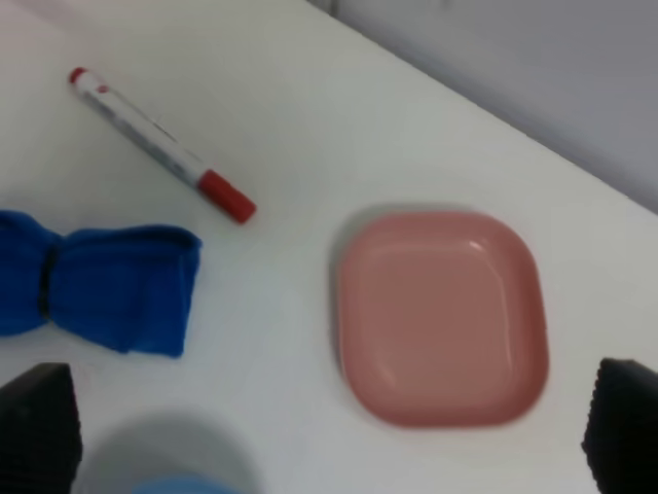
In order to align with the pink plate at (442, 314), should the arm translate left or right?

Right.

How far in front of the end effector tip, along its axis, is the pink plate?

25.0 centimetres.

